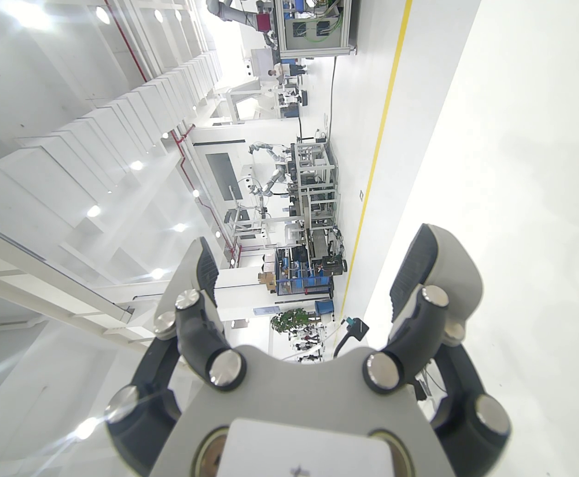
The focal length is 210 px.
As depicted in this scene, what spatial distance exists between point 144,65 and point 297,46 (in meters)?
4.24

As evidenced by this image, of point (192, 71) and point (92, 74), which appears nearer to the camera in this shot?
point (92, 74)

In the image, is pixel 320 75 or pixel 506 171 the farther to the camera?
pixel 320 75

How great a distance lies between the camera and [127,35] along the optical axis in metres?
4.19

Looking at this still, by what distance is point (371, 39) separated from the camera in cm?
186.1

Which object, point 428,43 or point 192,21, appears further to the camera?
point 192,21

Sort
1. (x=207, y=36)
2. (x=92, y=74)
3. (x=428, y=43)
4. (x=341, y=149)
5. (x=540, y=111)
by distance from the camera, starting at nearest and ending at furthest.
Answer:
(x=540, y=111) → (x=428, y=43) → (x=341, y=149) → (x=92, y=74) → (x=207, y=36)

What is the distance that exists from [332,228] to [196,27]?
615.8cm

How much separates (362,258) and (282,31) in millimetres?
3036

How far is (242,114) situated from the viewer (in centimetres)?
595.2

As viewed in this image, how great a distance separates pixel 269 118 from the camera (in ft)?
19.65

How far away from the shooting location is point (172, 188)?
17.909 ft

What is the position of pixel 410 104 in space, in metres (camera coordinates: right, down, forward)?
(0.913, -1.012, 1.393)

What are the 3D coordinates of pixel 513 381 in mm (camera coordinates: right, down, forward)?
(250, 159, 219)

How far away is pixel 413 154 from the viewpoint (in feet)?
4.69

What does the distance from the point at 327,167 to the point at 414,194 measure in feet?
12.28

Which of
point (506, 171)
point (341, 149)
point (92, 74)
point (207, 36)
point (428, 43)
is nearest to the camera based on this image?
point (506, 171)

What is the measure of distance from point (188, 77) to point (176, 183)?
8.279 ft

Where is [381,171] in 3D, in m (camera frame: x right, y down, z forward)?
(0.968, -0.700, 2.016)

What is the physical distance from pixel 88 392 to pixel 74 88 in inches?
220.45

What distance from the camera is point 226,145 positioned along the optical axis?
6051 mm

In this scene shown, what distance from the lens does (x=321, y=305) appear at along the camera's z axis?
5.97 m

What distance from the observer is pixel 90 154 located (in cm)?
312.5
